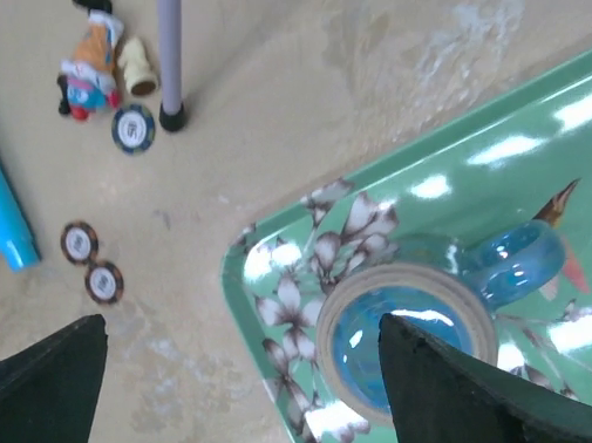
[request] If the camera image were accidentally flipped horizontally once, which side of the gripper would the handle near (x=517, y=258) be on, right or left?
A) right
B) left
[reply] B
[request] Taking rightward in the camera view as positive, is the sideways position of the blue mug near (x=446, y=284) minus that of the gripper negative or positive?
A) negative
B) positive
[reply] B
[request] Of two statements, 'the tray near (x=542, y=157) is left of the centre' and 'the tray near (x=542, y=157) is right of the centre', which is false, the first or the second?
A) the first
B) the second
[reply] A
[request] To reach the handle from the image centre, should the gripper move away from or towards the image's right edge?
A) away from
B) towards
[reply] B
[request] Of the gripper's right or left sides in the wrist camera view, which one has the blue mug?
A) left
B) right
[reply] B
